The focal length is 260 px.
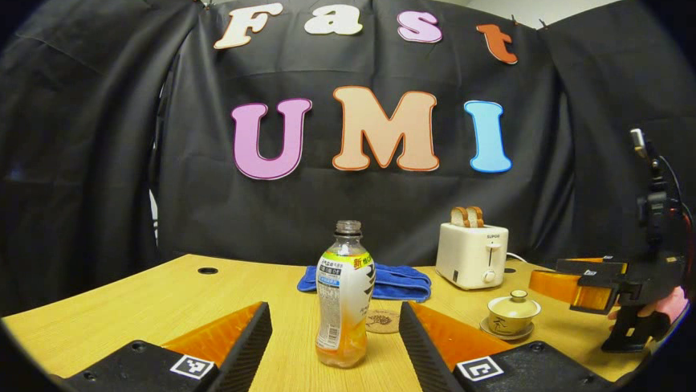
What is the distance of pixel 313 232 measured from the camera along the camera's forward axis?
2.465 ft

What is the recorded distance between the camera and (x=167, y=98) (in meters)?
0.70

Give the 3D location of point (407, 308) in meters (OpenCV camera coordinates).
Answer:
(0.036, 0.076, 0.137)

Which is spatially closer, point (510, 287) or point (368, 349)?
point (368, 349)

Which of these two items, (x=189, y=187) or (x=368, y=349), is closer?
(x=368, y=349)

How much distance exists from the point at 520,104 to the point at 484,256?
72.0 centimetres

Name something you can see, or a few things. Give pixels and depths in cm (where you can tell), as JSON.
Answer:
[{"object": "water bottle", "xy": [343, 296]}, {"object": "white toaster", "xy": [470, 264], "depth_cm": 48.1}, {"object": "round coaster", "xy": [381, 320], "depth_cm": 35.2}, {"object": "blue cloth", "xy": [380, 281]}, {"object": "teacup", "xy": [510, 311], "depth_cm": 25.4}, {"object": "wooden table", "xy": [131, 300]}]

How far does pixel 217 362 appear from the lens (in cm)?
7.2

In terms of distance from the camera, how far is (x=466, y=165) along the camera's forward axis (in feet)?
2.53

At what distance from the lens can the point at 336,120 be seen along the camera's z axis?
0.76 meters

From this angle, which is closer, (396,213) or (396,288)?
(396,288)

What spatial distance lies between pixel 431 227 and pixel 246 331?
2.397ft

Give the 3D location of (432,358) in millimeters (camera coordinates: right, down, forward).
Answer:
(35, 76, 82)

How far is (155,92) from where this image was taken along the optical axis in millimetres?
659

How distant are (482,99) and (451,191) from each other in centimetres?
42.0

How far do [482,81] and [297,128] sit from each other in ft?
2.37

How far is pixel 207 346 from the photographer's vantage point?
8.1 cm

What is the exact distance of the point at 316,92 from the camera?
76.0 centimetres
